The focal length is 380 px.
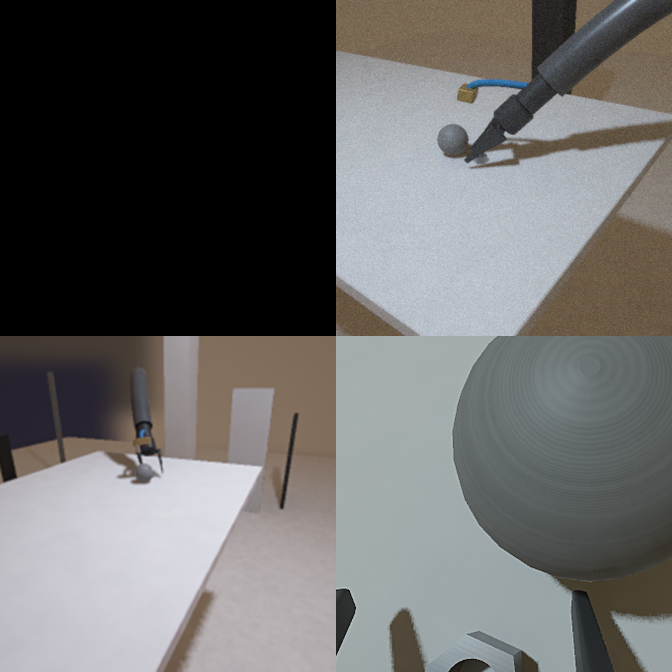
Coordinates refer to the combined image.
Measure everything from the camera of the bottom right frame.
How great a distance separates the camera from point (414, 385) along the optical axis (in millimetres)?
150

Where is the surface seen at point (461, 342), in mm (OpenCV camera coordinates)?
(-16, -63, 150)

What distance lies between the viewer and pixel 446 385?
0.147 metres

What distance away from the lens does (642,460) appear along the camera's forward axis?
61 mm

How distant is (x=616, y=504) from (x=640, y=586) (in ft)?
0.200

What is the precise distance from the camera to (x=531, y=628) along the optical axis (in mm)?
118

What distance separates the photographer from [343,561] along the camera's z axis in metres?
0.137

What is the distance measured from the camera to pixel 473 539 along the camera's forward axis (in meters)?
0.129

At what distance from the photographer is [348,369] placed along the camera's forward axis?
6.22 inches

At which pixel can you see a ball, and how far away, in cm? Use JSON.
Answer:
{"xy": [595, 437], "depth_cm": 6.1}

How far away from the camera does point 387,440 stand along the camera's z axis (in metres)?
0.146

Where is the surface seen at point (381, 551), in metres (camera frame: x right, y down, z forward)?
(-0.042, 0.017, 0.135)
